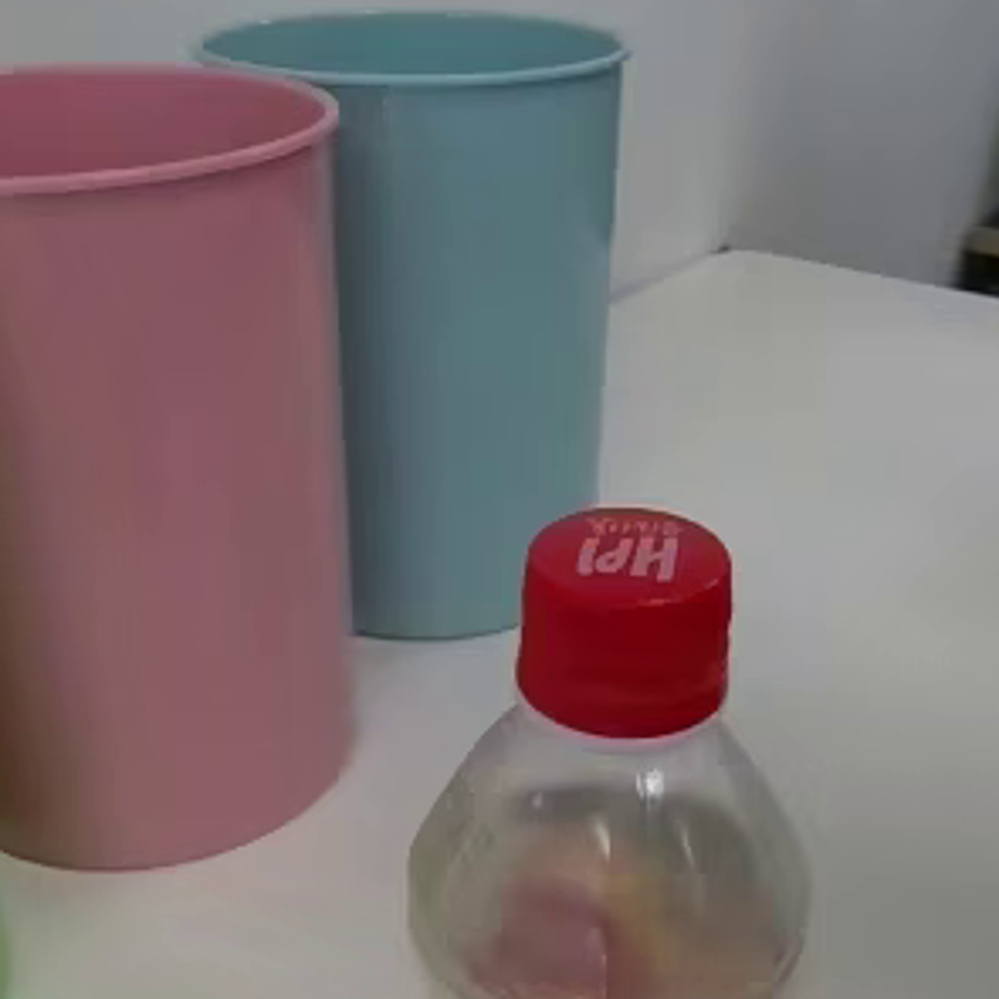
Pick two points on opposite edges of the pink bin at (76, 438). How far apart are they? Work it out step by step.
Physical span: about 26.6 cm
Opposite edges: (37, 67), (62, 866)
Apparent span = sqrt((62 - 37)^2 + (866 - 67)^2) = 799 px
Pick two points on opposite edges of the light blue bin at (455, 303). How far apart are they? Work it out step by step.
Physical span: about 26.8 cm
Opposite edges: (413, 11), (413, 641)
Apparent span = 641 - 11 = 630 px
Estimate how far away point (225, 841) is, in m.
0.451
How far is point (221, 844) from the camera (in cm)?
45.1
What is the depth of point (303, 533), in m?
0.418
